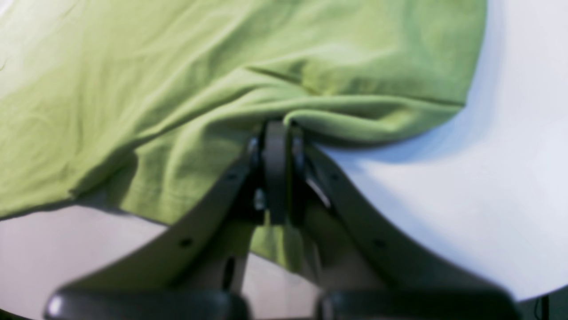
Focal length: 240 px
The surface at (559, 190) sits 9.1 cm from the camera.
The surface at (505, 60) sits 10.2 cm from the camera.
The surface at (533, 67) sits 9.9 cm from the camera.
